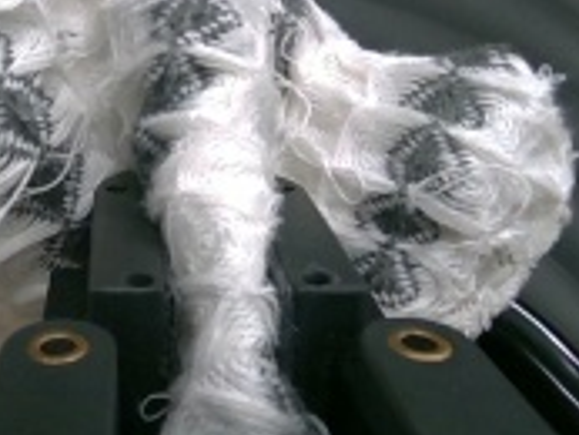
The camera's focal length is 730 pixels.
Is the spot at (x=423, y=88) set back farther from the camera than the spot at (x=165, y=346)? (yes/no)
yes

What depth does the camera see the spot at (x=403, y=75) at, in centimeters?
11.3 centimetres

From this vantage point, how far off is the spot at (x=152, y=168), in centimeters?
8.9 centimetres

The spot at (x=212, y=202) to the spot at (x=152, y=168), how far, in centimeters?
1.0 centimetres

